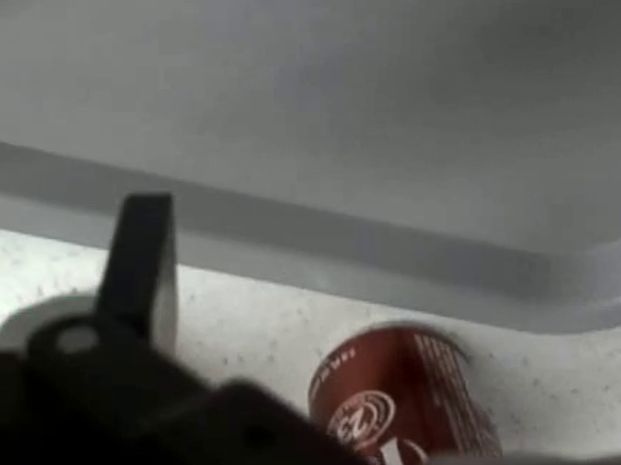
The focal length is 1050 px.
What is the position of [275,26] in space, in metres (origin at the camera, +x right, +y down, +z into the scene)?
(-0.010, -0.058, 0.291)

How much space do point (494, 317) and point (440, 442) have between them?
0.05 metres

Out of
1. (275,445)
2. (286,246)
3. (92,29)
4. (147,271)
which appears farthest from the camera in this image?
(286,246)

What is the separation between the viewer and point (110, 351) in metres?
0.11

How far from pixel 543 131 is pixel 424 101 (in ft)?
0.13

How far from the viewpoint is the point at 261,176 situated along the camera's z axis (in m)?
0.32

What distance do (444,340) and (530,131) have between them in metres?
0.08

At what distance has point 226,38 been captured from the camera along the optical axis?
291 millimetres

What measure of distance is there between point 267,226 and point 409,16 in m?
0.08

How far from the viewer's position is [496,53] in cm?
30.3

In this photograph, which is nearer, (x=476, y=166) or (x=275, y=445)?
(x=275, y=445)

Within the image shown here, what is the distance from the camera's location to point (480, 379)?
0.37 metres

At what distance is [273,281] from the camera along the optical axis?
12.66 inches

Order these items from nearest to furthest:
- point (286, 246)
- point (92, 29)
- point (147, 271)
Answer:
1. point (147, 271)
2. point (92, 29)
3. point (286, 246)

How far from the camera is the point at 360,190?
0.32m

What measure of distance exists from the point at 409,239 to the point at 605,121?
6.9 centimetres

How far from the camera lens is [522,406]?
0.38m

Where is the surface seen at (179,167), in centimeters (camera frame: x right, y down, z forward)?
(-3.9, -2.0, 31.3)

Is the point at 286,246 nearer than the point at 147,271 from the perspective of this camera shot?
No

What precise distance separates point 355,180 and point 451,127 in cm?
3.3

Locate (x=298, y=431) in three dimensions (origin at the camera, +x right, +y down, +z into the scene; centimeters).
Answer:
(-0.1, 1.7, 9.3)

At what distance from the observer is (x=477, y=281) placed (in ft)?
1.09

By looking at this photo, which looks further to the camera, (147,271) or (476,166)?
(476,166)
